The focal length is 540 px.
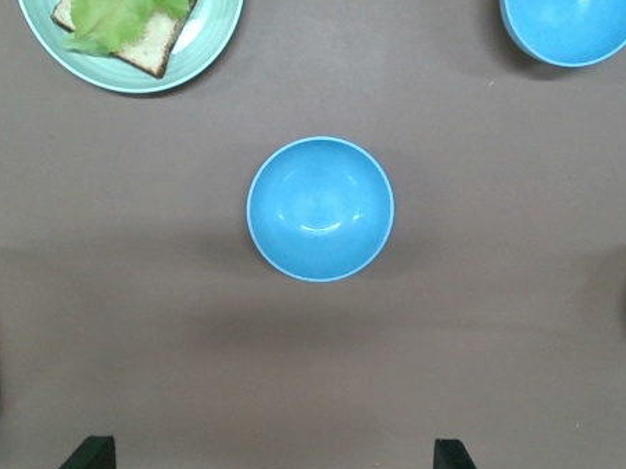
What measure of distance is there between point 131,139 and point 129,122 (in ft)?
0.05

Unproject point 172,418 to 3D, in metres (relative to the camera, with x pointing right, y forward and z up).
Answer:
(-0.153, 0.579, -0.200)

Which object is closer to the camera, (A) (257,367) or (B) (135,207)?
(B) (135,207)

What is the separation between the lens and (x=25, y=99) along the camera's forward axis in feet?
1.68

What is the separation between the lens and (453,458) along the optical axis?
0.437 feet

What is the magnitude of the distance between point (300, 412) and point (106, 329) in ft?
0.74

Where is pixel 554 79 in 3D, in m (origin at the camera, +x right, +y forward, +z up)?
(0.240, 0.537, 0.154)

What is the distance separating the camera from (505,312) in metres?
0.58

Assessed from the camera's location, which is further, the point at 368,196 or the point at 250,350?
the point at 250,350

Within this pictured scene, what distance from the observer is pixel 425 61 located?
0.53m

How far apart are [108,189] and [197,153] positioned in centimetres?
9.5

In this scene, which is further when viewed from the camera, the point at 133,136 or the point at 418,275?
the point at 418,275

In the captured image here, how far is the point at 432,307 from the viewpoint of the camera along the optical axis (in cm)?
57.3

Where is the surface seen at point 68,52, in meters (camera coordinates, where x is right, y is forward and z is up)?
(-0.223, 0.490, 0.166)

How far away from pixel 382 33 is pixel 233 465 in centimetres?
48.2

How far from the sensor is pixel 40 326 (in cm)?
55.2

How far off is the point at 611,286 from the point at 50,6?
0.63 metres

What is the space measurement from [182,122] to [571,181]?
39.9 centimetres

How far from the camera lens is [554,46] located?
1.682 ft

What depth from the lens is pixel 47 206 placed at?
1.739 feet

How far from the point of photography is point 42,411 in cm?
56.9

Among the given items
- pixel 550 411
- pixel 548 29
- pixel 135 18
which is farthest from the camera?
pixel 550 411

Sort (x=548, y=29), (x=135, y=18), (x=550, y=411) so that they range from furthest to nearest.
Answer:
(x=550, y=411) → (x=548, y=29) → (x=135, y=18)
